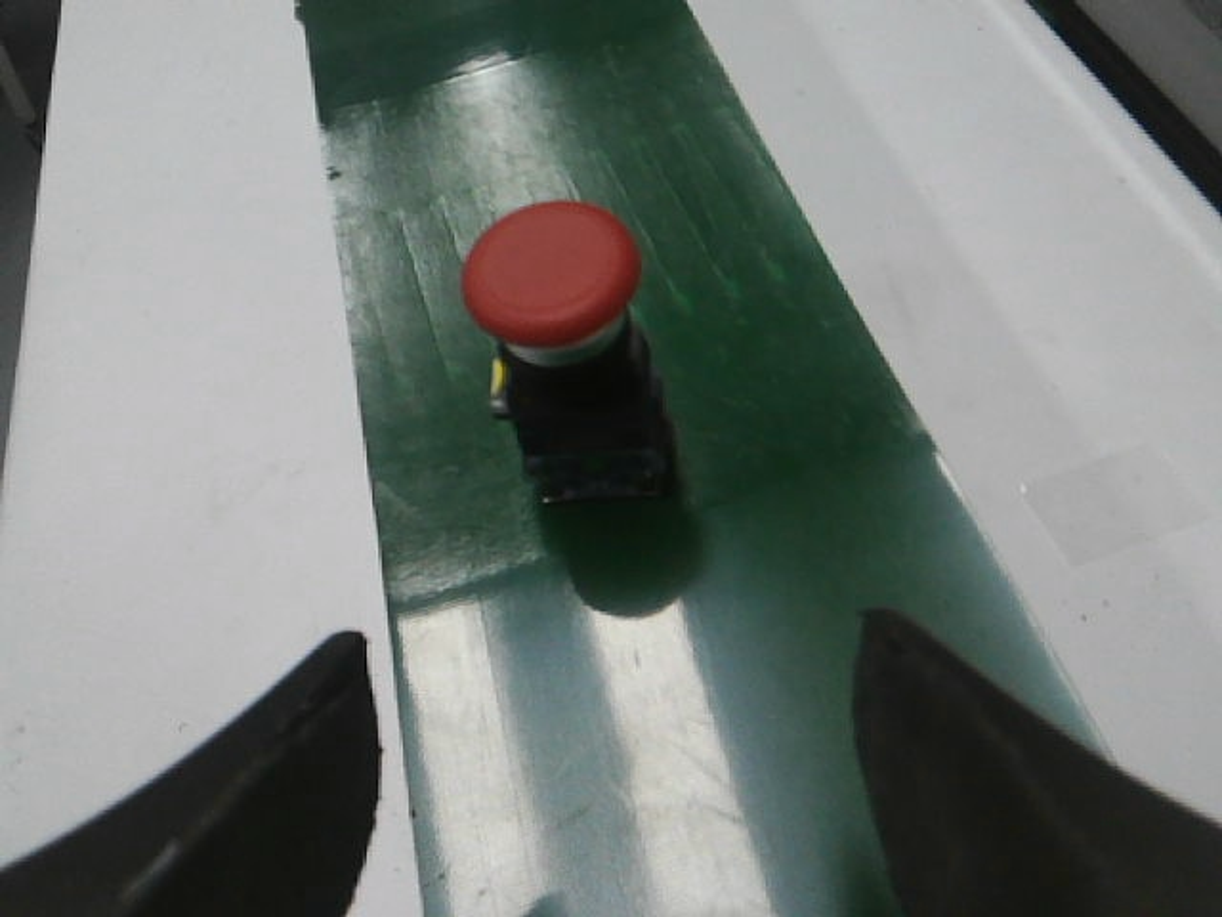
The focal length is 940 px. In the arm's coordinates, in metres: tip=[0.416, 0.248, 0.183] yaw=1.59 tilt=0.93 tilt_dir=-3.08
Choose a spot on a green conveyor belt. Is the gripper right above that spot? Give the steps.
Green conveyor belt: pixel (625, 669)
Spot straight below the gripper: (658, 842)
Gap right in the image ≈ -0.006 m
Gap up in the image ≈ 0.037 m
Image right, in the arm's axes = (cos(yaw), sin(yaw)) = (cos(1.59), sin(1.59)) = (-0.019, 1.000)
Image up, in the arm's axes = (-sin(yaw), cos(yaw)) = (-1.000, -0.019)
Move = gap right * image right + gap up * image up = -0.006 * (-0.019, 1.000) + 0.037 * (-1.000, -0.019) = (-0.037, -0.007) m
Goal = tip + move = (0.416, 0.248) + (-0.037, -0.007) = (0.379, 0.241) m
Length of the move = sqrt((-0.037)^2 + (-0.007)^2) = 0.038 m
Lined up (within 0.02 m)? 0.038 >= 0.02, so no
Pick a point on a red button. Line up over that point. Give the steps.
Red button: pixel (554, 272)
Spot straight below the gripper: (658, 842)
Gap right in the image ≈ -0.014 m
Gap up in the image ≈ 0.091 m
Image right, in the arm's axes = (cos(yaw), sin(yaw)) = (cos(1.59), sin(1.59)) = (-0.019, 1.000)
Image up, in the arm's axes = (-sin(yaw), cos(yaw)) = (-1.000, -0.019)
Move = gap right * image right + gap up * image up = -0.014 * (-0.019, 1.000) + 0.091 * (-1.000, -0.019) = (-0.091, -0.016) m
Goal = tip + move = (0.416, 0.248) + (-0.091, -0.016) = (0.325, 0.232) m
Length of the move = sqrt((-0.091)^2 + (-0.016)^2) = 0.092 m
Lined up already (within 0.02 m)? 0.092 >= 0.02, so no
